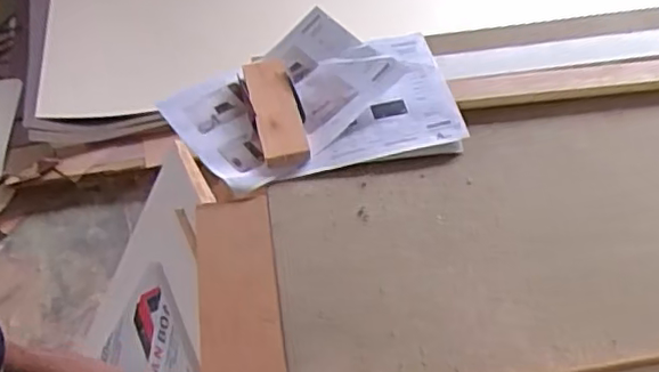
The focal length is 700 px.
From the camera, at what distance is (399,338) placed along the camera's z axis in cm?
73.5

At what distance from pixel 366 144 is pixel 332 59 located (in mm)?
156

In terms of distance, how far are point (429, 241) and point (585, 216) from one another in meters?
0.192

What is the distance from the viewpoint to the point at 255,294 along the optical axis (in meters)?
0.762

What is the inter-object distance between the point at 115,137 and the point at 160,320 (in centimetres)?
86.2

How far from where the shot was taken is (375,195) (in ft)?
2.828

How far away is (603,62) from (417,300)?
44.8 centimetres

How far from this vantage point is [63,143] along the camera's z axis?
1.875 m

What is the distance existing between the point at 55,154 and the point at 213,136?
1094 millimetres

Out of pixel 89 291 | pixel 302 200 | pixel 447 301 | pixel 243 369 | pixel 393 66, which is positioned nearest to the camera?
pixel 243 369

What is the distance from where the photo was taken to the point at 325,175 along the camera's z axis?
88.5cm

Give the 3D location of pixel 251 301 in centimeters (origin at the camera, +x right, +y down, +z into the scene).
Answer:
(-8.4, 12.5, 75.4)

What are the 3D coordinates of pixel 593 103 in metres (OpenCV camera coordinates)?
(0.353, -0.110, 0.934)

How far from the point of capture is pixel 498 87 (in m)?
0.952

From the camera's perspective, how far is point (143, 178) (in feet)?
6.097

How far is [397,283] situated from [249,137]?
288 millimetres

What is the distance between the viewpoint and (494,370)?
0.705 meters

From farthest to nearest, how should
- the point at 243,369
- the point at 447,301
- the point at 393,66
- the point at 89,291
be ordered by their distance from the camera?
1. the point at 89,291
2. the point at 393,66
3. the point at 447,301
4. the point at 243,369

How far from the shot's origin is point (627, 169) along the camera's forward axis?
0.868m

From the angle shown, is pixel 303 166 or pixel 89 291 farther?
pixel 89 291

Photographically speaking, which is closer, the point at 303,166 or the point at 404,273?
the point at 404,273

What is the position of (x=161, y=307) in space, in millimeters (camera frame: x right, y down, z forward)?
(-282, 204, 1172)

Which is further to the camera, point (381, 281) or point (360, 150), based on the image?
point (360, 150)
